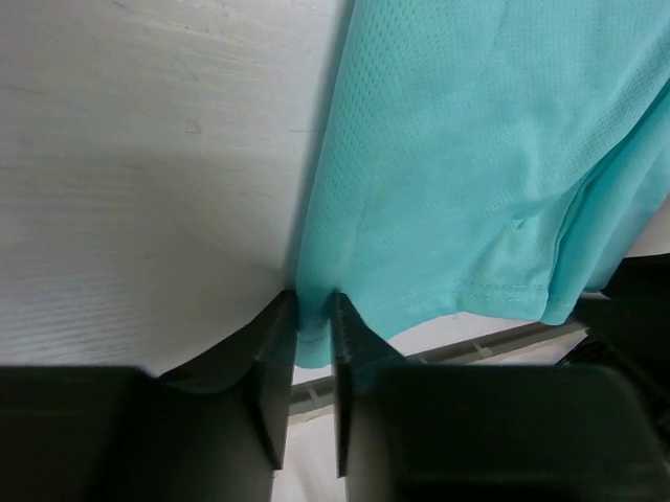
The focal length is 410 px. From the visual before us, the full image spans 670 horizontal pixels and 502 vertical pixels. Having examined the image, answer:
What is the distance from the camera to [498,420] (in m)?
0.031

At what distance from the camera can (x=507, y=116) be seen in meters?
0.133

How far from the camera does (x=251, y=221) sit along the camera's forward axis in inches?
4.62

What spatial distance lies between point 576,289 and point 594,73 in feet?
0.379

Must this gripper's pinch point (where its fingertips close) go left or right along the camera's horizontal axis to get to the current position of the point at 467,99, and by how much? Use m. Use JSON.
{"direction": "right", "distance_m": 0.047}

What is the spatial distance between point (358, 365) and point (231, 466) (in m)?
0.030

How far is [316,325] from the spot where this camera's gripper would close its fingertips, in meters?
0.015

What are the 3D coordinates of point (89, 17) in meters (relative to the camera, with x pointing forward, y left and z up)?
(0.070, 0.041, 0.041)

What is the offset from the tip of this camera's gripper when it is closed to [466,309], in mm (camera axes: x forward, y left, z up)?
(60, -76, -11)

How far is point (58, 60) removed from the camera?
0.072 m

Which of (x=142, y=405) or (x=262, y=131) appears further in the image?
(x=262, y=131)

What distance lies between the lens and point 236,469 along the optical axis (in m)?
0.065

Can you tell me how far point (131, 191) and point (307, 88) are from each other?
0.048 m

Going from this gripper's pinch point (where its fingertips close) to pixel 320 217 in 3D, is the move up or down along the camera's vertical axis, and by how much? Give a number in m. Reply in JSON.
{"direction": "up", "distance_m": 0.028}

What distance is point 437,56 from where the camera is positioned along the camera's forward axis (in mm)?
105

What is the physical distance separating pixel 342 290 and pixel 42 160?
0.330 feet

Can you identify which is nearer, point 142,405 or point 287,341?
point 142,405

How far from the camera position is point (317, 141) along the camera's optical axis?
10.7 centimetres

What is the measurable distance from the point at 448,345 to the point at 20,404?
0.260 m

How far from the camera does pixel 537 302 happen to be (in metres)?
0.216

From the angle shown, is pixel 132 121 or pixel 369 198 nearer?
pixel 132 121

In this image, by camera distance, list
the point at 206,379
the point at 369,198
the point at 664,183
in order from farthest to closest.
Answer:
the point at 664,183
the point at 369,198
the point at 206,379

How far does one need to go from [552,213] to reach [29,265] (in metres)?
0.200

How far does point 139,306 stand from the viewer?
0.400ft

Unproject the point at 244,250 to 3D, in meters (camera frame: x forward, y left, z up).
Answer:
(0.124, 0.025, 0.001)

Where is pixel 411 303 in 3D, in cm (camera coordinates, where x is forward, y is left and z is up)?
(19.0, -3.9, -2.3)

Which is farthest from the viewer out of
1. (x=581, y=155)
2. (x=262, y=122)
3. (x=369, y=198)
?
(x=581, y=155)
